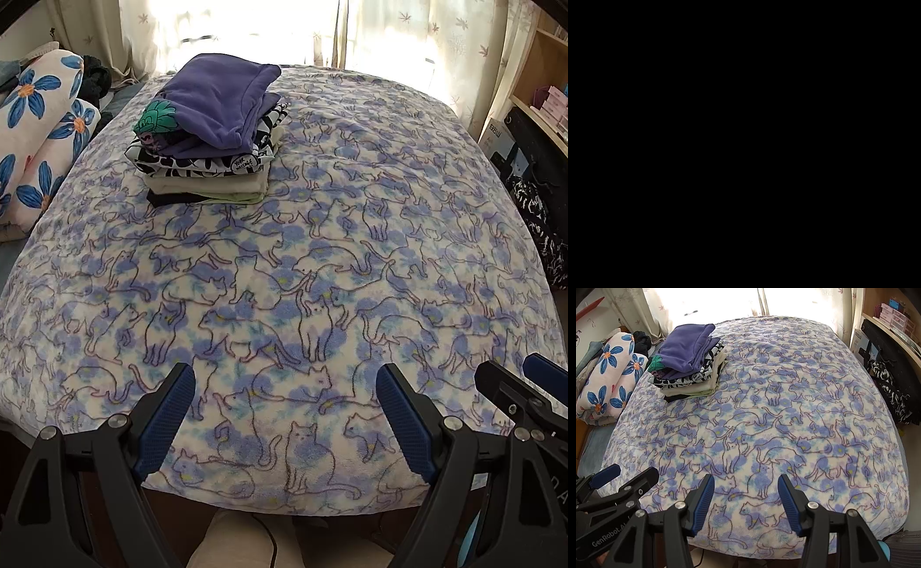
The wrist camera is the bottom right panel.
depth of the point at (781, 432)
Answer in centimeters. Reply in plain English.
About 44.1 centimetres.
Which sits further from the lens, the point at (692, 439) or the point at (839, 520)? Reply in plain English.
The point at (692, 439) is further away.
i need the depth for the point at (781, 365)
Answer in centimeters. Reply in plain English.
It's roughly 60.1 centimetres from the lens.
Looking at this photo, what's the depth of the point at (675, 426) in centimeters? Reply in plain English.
The point at (675, 426) sits about 51.6 centimetres away.
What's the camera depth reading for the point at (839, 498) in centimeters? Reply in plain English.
About 29.2 centimetres from the camera.
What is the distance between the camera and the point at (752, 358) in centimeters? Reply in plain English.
I'd estimate 65.7 centimetres.
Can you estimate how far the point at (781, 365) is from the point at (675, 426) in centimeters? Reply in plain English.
Just about 52.5 centimetres.
